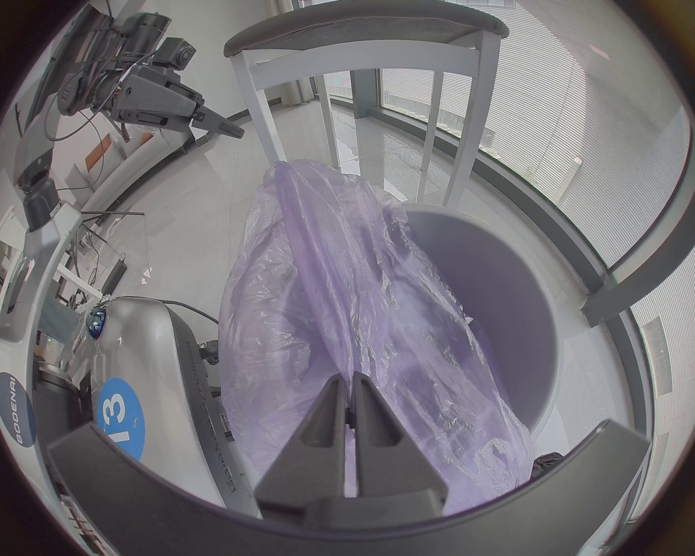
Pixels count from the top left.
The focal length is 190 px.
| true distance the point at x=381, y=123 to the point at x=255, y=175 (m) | 0.76 |
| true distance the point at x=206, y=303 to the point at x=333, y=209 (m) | 0.47 |
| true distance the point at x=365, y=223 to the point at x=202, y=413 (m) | 0.23 |
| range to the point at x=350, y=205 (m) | 0.14 |
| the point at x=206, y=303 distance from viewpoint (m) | 0.42 |
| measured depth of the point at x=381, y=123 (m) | 0.88 |
